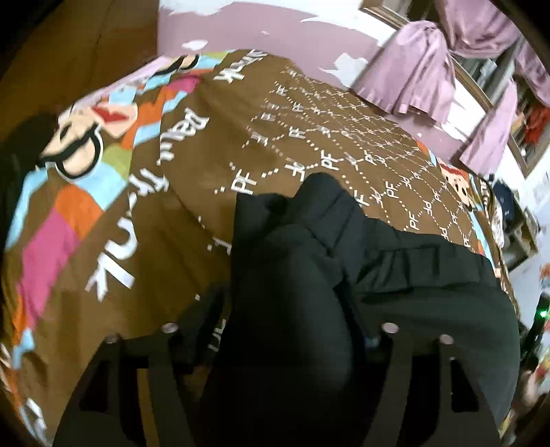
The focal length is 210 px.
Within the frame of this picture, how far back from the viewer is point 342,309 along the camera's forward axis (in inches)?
3.53

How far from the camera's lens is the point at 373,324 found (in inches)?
2.93

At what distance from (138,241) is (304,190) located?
0.16 meters

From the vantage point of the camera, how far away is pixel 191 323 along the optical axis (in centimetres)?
7.4

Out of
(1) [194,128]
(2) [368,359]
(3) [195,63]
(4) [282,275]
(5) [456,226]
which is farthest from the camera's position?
(3) [195,63]

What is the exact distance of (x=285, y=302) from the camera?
0.09 metres

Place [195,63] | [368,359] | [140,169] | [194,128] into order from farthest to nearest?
[195,63], [194,128], [140,169], [368,359]

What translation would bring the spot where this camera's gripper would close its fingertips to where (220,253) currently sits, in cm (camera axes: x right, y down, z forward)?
(-4.8, -1.6, 4.6)

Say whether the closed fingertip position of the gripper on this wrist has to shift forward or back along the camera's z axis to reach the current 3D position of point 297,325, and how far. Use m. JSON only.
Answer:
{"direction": "back", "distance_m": 0.054}

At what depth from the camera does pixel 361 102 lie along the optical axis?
659 millimetres

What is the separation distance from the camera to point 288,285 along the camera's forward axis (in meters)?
0.09

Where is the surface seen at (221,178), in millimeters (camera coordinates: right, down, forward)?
(-61, -59, 226)

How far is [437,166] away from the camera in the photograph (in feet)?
2.22

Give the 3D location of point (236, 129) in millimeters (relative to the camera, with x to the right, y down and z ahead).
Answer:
(-62, -159, 298)

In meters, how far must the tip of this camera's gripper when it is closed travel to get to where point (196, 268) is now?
0.07

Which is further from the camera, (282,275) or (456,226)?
(456,226)

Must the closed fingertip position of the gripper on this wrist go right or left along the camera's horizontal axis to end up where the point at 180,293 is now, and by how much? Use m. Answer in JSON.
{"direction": "left", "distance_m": 0.076}

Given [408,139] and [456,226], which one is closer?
[456,226]

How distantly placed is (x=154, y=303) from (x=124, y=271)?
50 mm

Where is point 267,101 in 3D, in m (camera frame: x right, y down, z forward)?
(-0.020, -0.295, 0.414)

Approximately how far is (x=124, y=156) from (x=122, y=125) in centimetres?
10.3

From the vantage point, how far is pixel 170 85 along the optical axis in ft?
1.30

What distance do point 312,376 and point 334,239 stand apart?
8.2 centimetres

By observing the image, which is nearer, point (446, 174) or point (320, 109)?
point (320, 109)

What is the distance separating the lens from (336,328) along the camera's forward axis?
0.08m

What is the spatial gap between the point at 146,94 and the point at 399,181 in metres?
0.60

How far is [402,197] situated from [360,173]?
0.365 feet
